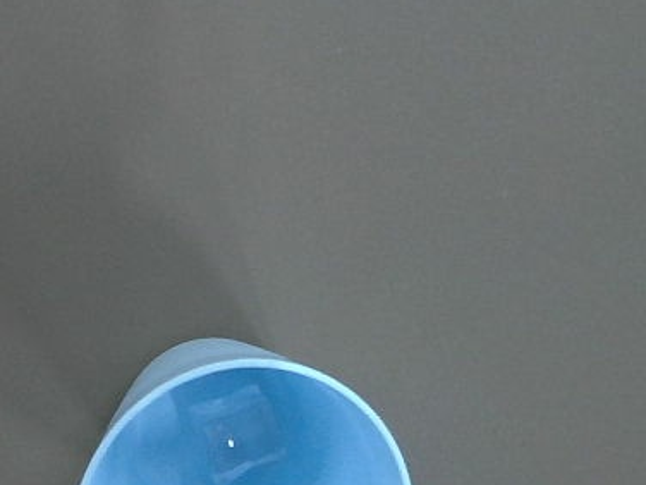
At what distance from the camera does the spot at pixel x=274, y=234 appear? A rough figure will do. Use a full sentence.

The z-distance from the camera to the spot at pixel x=274, y=234 is 26 centimeters.

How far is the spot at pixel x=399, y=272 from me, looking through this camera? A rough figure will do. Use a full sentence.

The estimated depth of the spot at pixel x=399, y=272 from the camera is 27 centimeters.

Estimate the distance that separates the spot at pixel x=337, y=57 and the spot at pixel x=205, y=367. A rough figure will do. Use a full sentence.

Taking depth into account, the spot at pixel x=337, y=57 and the spot at pixel x=205, y=367 are 12 centimeters apart.

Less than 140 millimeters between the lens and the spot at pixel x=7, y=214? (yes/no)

No

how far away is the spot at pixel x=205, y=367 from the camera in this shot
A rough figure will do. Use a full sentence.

Relative to the camera, the spot at pixel x=205, y=367 sits at a depth of 17 centimeters.

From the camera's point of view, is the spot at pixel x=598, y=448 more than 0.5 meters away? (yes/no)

No

